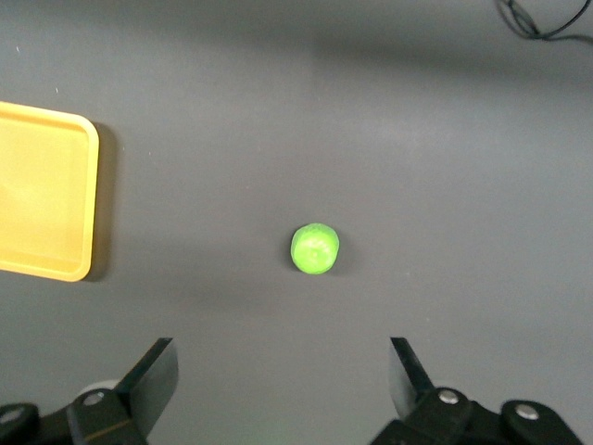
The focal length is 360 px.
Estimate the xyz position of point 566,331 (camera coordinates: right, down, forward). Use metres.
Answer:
(0.443, 0.178, 0.588)

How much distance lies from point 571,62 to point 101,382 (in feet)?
3.04

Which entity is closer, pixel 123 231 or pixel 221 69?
pixel 221 69

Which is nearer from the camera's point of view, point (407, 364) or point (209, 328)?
point (407, 364)

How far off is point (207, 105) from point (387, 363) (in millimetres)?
518

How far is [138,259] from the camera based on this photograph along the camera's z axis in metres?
0.60

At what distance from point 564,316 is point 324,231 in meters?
0.43

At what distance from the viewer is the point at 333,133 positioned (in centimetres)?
55.1

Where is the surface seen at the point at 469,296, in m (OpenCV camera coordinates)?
(0.279, 0.119, 0.585)

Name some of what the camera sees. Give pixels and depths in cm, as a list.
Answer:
- apple (315, 249): 50.6 cm
- tray (38, 199): 58.5 cm

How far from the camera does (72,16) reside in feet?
1.77

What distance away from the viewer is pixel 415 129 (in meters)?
0.55

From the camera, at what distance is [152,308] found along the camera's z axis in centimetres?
61.2

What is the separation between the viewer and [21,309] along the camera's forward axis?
0.62 metres

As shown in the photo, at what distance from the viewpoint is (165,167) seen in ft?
1.87

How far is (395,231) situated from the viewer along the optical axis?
572 mm

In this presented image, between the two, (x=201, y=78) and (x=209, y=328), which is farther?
(x=209, y=328)

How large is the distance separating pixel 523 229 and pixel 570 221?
7.3cm
